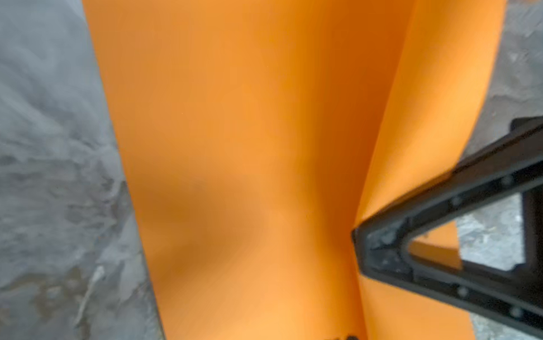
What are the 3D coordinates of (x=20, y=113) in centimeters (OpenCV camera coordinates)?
(-6.0, -1.4, 10.6)

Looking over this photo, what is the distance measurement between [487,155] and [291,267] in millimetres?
74

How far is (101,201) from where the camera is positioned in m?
0.114

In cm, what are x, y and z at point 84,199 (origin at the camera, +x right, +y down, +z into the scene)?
(-4.8, 0.7, 11.2)

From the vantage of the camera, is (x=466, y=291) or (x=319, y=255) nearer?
(x=466, y=291)

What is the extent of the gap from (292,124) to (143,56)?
1.94 inches

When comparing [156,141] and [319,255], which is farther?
[319,255]

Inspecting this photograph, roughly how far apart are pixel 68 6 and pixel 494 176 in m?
0.121

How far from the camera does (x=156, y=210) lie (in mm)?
119

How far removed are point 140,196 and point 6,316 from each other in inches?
1.52

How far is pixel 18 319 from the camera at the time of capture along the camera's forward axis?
0.110 metres

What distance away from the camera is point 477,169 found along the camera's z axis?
3.95 inches

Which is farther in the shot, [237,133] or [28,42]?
[237,133]

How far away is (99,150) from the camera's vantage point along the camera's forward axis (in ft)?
0.368

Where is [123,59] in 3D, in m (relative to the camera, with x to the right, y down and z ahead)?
(-0.040, -0.029, 0.112)

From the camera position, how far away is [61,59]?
0.352 feet

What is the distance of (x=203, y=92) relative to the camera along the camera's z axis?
0.120m

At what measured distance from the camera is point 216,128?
0.401 ft

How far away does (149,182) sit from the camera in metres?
0.118

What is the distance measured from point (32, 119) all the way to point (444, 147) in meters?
0.110
